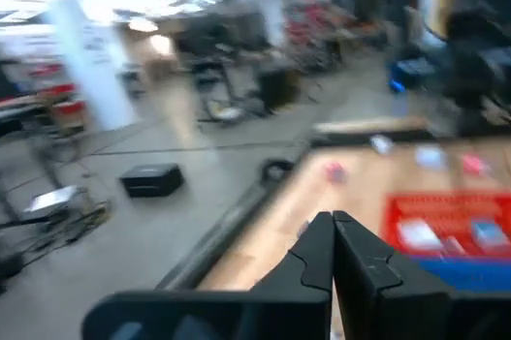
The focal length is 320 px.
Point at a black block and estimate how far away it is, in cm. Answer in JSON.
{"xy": [150, 180], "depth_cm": 275.5}
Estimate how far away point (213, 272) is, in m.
0.451
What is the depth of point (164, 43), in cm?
512.7
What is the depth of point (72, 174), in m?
3.653
